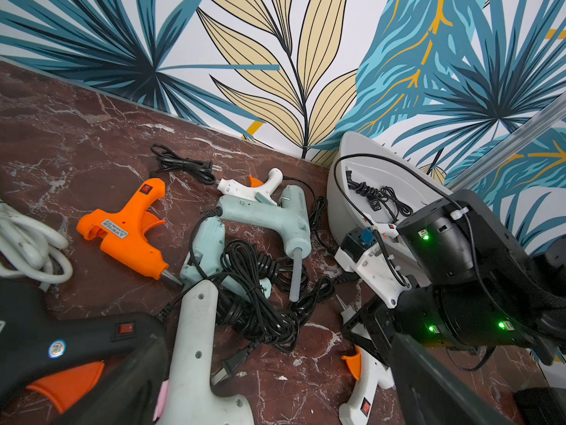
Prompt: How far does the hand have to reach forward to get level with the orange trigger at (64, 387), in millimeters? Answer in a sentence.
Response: Along the gripper's pointing direction, the orange trigger at (64, 387) lies ahead of the fingertips by 45 millimeters.

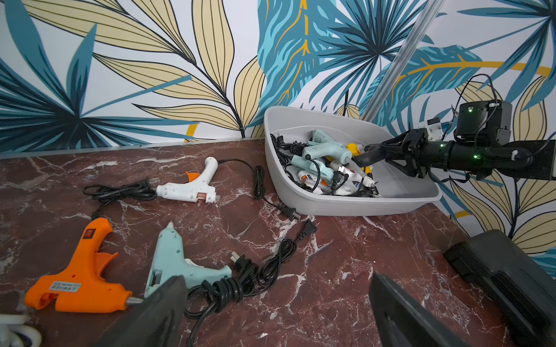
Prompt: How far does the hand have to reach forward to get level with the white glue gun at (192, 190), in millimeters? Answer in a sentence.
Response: Along the gripper's pointing direction, the white glue gun at (192, 190) lies ahead of the fingertips by 257 millimeters.

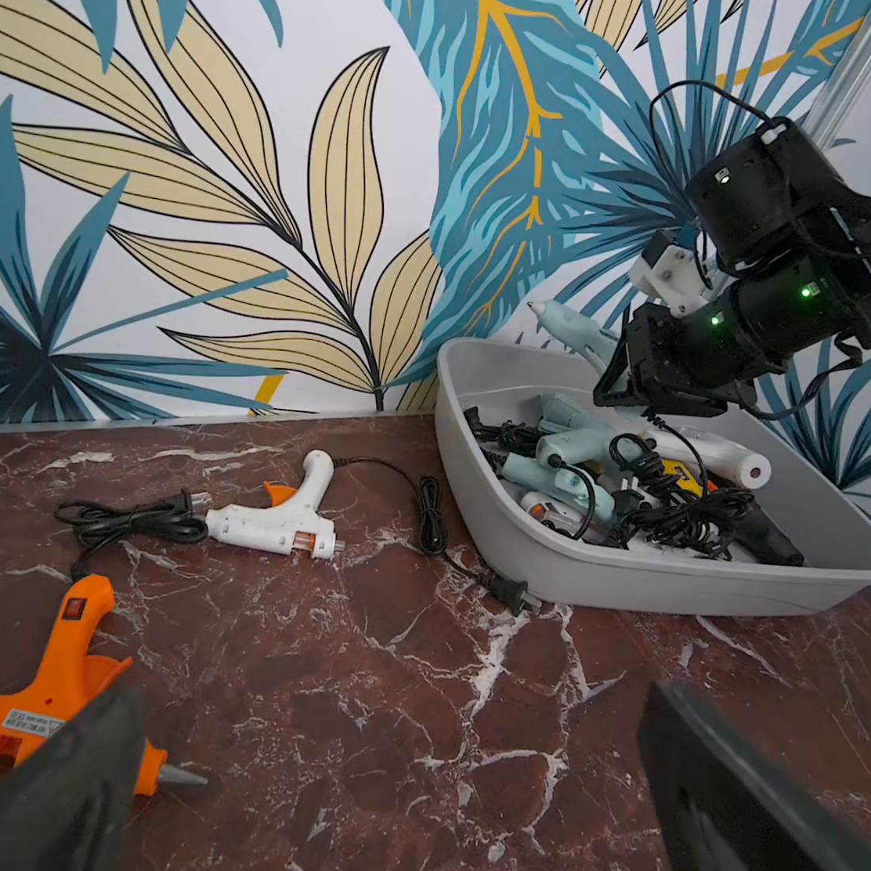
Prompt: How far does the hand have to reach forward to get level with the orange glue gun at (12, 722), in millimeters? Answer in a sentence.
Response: Along the gripper's pointing direction, the orange glue gun at (12, 722) lies ahead of the fingertips by 114 millimeters.

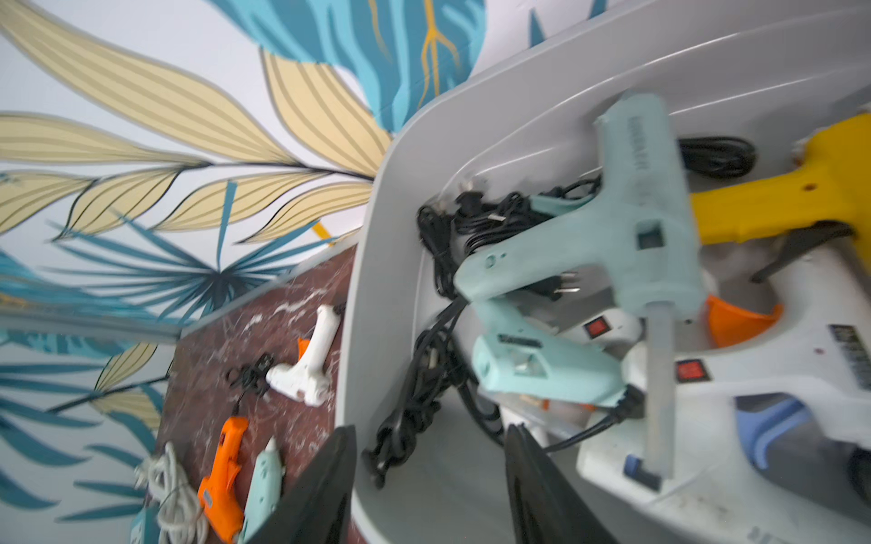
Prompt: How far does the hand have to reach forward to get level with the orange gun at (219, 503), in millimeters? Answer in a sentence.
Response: Along the gripper's pointing direction, the orange gun at (219, 503) lies ahead of the fingertips by 155 millimeters.

